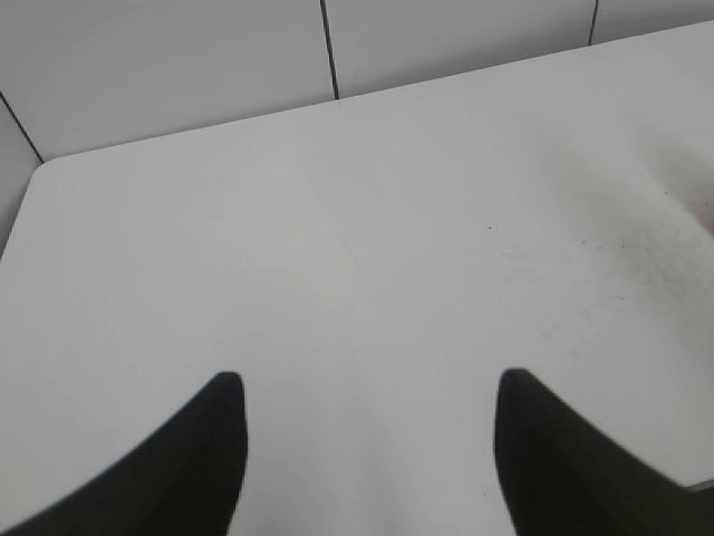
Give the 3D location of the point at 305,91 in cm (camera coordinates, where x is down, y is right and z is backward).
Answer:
(-20.2, -6.6, -70.1)

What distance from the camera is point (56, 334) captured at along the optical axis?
49.0cm

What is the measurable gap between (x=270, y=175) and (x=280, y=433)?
309 mm

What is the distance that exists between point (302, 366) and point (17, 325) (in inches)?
10.82

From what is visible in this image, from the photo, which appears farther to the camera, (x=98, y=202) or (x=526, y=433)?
(x=98, y=202)

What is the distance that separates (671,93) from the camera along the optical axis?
24.99 inches

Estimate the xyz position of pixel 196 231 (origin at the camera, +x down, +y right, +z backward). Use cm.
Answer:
(-1.9, -16.5, -56.5)

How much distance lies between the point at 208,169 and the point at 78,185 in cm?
15.4

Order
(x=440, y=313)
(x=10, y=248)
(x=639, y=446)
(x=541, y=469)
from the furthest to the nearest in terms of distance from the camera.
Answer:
(x=10, y=248)
(x=440, y=313)
(x=639, y=446)
(x=541, y=469)

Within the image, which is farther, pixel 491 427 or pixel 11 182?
pixel 11 182

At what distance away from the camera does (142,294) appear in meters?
0.51

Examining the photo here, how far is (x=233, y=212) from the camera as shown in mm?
579

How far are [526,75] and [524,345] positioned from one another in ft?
1.35

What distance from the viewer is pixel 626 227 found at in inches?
19.65

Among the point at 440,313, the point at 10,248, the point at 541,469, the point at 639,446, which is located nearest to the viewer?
the point at 541,469

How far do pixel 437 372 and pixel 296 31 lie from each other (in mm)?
438

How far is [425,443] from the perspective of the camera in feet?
1.25

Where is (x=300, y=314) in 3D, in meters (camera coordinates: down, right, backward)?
(0.056, -0.049, -0.473)

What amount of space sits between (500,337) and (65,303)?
1.294 feet

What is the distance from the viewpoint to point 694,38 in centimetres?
71.3

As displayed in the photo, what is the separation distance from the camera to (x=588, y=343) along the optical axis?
42.1 cm

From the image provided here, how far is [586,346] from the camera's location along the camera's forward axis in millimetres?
419

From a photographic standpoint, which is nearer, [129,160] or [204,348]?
[204,348]
